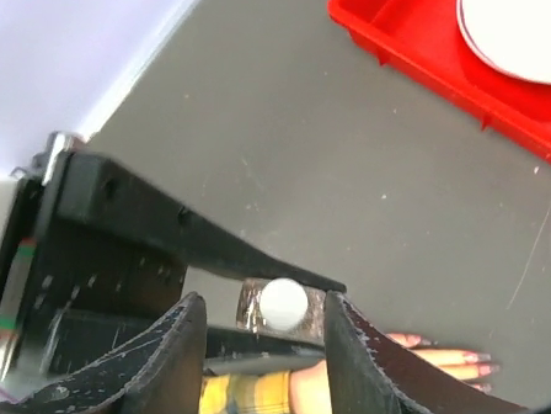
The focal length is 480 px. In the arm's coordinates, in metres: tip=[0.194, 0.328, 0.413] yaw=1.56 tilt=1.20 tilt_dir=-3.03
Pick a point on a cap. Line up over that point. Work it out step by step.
Cap: at (284, 302)
Where the gripper would land: (293, 313)
Gap right in the picture ~ -0.003 m
Gap up in the picture ~ 0.004 m
Picture right, in the arm's axes = (cos(yaw), sin(yaw)) = (cos(1.56), sin(1.56)) = (0.011, 1.000)
Picture up, in the arm's axes = (-sin(yaw), cos(yaw)) = (-1.000, 0.011)
Move = gap right * picture right + gap up * picture up = -0.003 * (0.011, 1.000) + 0.004 * (-1.000, 0.011) = (-0.004, -0.003) m
New position = tip + move = (0.194, 0.328) + (-0.004, -0.003) = (0.190, 0.325) m
Distance to move = sqrt((-0.004)**2 + (-0.003)**2) = 0.005 m
Lined up before the move (within 0.02 m)? 0.005 < 0.02, so yes
